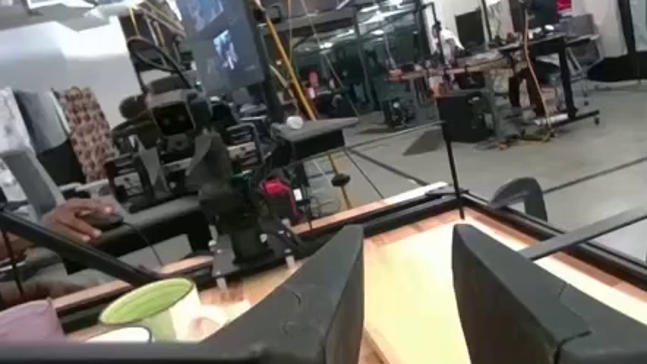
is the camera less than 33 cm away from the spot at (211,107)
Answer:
No.
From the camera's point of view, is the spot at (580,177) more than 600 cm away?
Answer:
No.
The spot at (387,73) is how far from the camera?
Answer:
Around 516.5 cm.
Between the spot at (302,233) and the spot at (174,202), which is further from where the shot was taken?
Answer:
The spot at (174,202).
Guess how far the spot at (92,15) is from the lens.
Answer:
Around 480.1 cm.
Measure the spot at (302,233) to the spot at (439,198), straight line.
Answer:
Around 24.7 cm.
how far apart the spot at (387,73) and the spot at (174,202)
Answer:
Around 437.0 cm.
